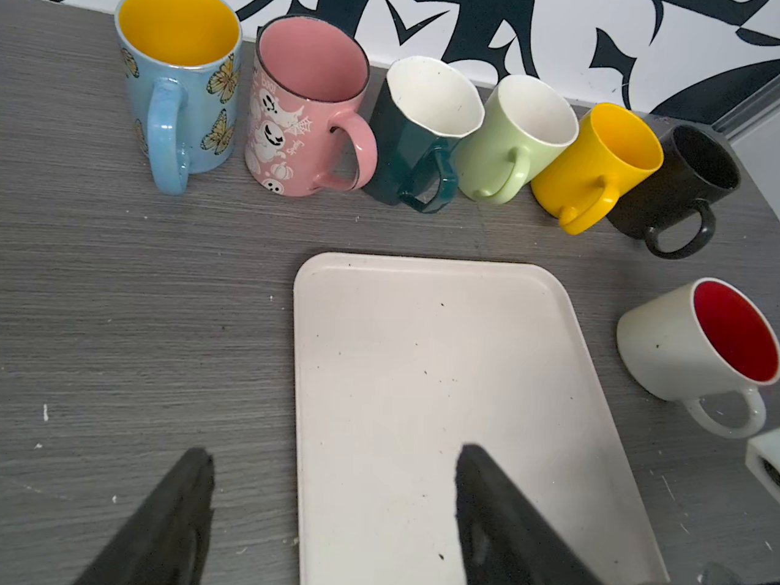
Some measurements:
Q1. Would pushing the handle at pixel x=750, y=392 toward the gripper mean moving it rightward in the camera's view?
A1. No.

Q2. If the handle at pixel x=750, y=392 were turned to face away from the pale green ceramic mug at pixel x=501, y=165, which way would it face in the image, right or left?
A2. Right.

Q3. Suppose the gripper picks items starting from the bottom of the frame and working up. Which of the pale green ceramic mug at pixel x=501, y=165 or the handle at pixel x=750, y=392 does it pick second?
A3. The pale green ceramic mug.

